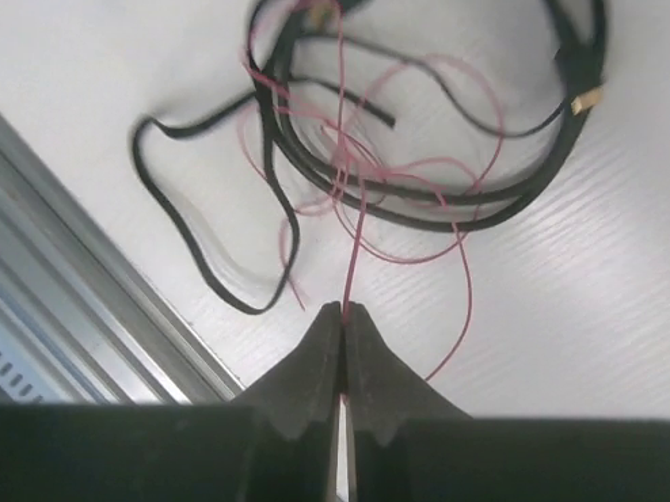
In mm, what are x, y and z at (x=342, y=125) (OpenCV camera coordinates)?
(4, -62, 263)

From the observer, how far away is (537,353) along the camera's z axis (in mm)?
270

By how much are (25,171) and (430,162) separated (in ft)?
0.81

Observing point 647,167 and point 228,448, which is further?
point 647,167

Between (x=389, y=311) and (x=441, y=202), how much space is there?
6.7 centimetres

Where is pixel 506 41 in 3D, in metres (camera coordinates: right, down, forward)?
(0.076, -0.092, 0.232)

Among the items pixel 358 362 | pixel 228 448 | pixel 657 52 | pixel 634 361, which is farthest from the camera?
pixel 634 361

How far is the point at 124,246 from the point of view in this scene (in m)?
0.32

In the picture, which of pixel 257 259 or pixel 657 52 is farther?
pixel 257 259

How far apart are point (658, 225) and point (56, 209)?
33.5cm

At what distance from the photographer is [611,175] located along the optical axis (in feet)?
0.78

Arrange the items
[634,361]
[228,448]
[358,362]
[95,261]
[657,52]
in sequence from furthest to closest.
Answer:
[95,261], [634,361], [657,52], [358,362], [228,448]

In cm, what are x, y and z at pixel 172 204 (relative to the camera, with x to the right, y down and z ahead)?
(-9.2, -2.7, 30.3)

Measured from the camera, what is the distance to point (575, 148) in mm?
237

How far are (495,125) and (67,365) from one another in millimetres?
316

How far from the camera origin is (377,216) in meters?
0.27

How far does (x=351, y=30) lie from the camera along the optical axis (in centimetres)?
24.9

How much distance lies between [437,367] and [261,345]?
0.10 meters

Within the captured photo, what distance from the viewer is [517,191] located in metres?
0.24

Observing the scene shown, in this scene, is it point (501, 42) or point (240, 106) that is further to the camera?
point (240, 106)

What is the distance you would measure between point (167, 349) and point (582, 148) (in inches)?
10.49

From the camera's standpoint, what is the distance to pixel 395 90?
25.1cm

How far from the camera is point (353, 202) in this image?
26.8 centimetres
